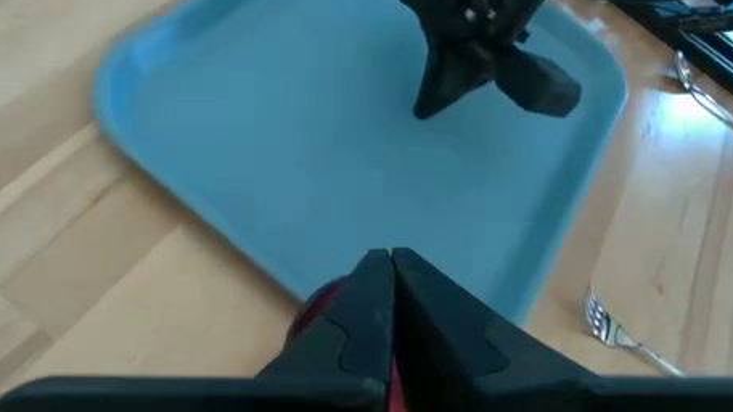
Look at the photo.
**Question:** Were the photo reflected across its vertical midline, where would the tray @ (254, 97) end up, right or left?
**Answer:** right

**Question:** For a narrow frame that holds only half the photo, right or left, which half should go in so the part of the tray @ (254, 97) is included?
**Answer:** left

